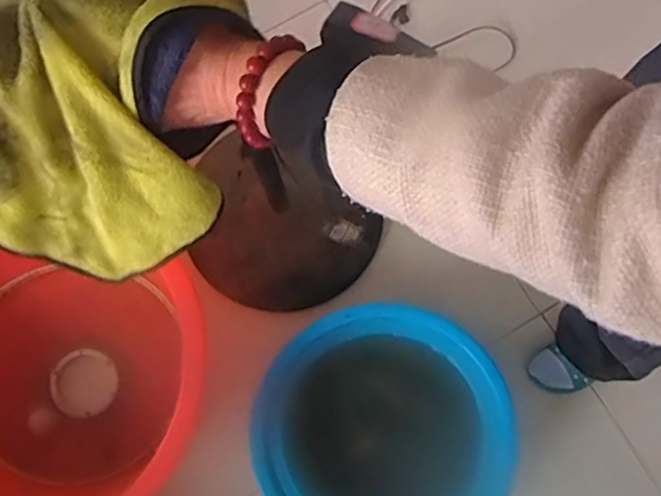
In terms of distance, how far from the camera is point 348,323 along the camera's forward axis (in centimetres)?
104.7

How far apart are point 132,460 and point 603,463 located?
3.312ft

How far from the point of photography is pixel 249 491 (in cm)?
113.9

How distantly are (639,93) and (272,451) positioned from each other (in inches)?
36.71

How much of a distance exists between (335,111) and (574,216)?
0.133 meters

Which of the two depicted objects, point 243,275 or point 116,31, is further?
point 243,275

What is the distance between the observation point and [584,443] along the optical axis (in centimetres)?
136.8

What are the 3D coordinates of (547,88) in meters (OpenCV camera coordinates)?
(0.094, -0.069, 0.260)

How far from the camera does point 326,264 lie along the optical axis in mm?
1169

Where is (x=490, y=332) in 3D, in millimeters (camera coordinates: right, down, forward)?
(313, 165, 1143)

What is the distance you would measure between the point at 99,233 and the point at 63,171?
6.3 centimetres

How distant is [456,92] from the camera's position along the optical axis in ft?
0.920

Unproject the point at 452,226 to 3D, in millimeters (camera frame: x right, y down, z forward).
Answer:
(58, -10, 281)

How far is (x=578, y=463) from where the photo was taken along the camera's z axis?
133.0 cm

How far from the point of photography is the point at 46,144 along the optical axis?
369mm

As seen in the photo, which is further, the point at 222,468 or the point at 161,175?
the point at 222,468

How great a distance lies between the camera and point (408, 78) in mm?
298

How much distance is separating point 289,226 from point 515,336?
0.487 meters

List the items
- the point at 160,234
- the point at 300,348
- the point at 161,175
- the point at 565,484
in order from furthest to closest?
1. the point at 565,484
2. the point at 300,348
3. the point at 160,234
4. the point at 161,175

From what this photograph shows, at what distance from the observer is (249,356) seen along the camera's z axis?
1198 mm

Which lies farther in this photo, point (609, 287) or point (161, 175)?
point (161, 175)

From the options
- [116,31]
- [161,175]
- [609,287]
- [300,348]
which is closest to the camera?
[609,287]

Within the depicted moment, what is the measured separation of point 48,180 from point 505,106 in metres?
0.284
